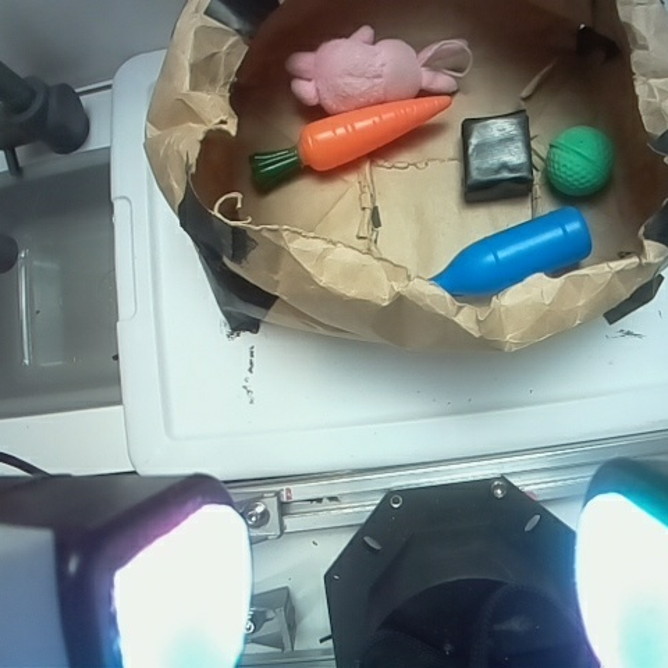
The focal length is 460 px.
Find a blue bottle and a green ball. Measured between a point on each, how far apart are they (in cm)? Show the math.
Blue bottle: at (551, 242), depth ≈ 26.0 cm
Green ball: at (582, 153), depth ≈ 26.1 cm
Offset across the image ≈ 5.6 cm
Depth offset = 26.1 - 26.0 = 0.1 cm
Straight-line distance = √(offset across the image² + depth offset²) = √(5.6² + 0.1²) = 5.6 cm
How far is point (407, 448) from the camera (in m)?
0.29
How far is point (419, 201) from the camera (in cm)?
29.7
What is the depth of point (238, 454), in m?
0.29
